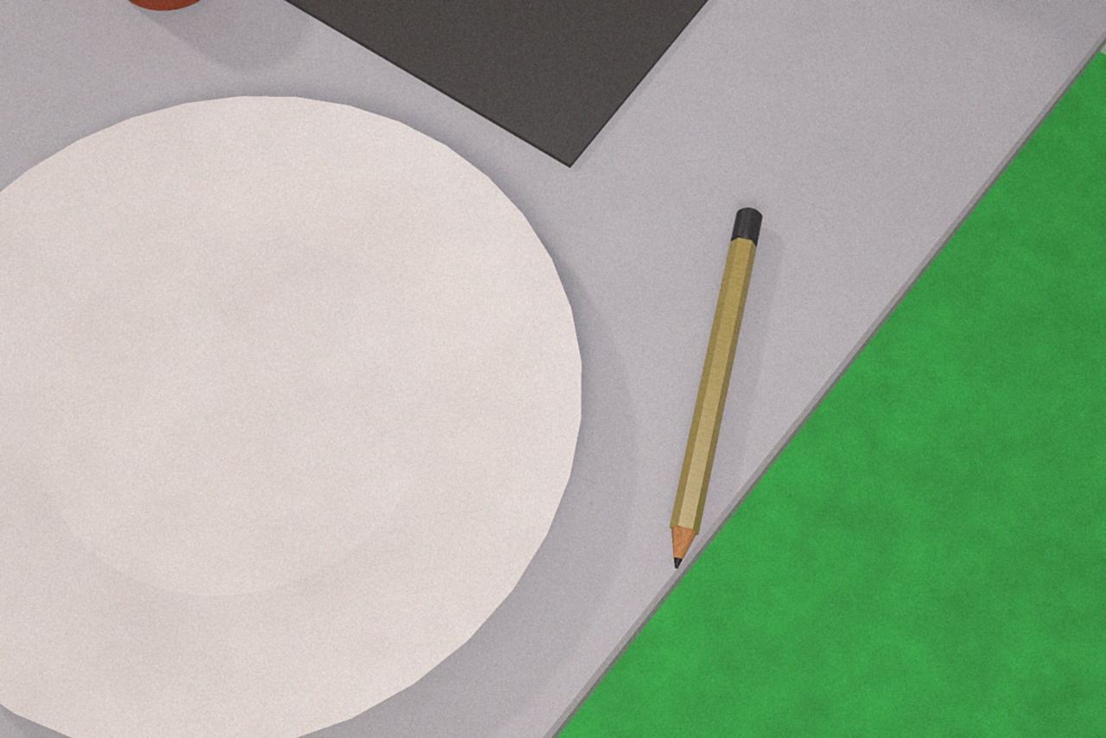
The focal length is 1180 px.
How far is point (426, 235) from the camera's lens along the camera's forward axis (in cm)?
45.9

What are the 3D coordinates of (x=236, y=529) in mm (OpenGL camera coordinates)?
(-112, -57, -417)

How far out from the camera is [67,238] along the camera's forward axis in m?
0.457

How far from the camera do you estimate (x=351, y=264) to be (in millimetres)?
461

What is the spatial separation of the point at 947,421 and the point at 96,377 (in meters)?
1.176

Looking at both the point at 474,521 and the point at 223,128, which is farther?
the point at 223,128

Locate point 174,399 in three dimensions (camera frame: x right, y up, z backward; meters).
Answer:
(-0.141, -0.011, -0.437)

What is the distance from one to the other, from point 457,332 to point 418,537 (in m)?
0.081

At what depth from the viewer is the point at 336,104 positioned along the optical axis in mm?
475

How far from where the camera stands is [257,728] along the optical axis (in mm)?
376

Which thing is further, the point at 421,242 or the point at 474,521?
the point at 421,242

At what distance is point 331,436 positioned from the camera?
0.431 m

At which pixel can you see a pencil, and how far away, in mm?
[715,383], 434 mm

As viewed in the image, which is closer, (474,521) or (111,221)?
(474,521)

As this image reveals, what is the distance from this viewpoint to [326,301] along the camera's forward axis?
45.4 centimetres

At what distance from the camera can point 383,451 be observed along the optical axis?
1.408ft

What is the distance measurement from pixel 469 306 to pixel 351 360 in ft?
0.161

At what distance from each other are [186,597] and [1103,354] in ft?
4.367
